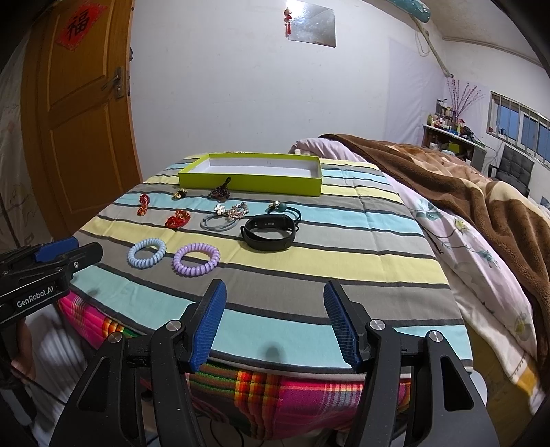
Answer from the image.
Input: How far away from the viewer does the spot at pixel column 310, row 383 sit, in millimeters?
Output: 118 mm
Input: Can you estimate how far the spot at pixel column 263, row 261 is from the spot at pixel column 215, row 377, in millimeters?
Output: 133 mm
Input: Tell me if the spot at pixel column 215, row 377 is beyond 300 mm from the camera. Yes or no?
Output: no
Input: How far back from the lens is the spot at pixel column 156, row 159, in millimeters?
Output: 1271 mm
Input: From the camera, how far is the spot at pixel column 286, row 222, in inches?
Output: 10.7 in
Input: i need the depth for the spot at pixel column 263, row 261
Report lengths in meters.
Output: 0.228 m
